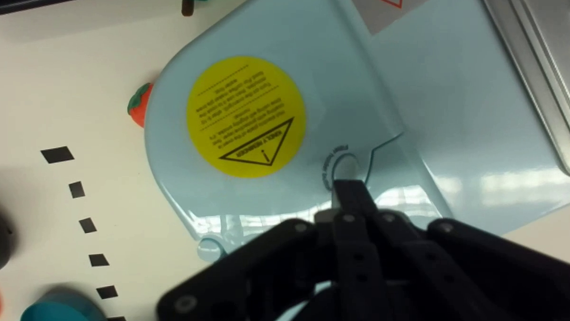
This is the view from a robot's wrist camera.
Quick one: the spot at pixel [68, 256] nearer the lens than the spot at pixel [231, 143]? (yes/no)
No
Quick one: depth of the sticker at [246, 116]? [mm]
183 millimetres
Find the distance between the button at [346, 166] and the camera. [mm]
184 millimetres
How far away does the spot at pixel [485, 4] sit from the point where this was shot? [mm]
163 millimetres
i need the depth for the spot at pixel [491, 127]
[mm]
177 millimetres
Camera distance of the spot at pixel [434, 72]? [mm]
172 millimetres
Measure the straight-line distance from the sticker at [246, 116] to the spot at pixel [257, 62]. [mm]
28 millimetres
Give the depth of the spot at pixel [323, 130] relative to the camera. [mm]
180 millimetres
